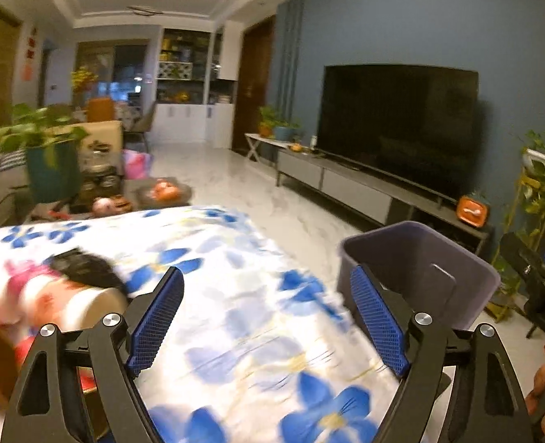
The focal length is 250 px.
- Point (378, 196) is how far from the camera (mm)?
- 1511mm
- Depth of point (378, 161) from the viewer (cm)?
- 173.9cm
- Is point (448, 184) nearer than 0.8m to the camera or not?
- no
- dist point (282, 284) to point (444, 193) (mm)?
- 1499mm
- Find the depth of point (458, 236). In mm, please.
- 1232mm
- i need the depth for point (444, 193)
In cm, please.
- 130.4cm
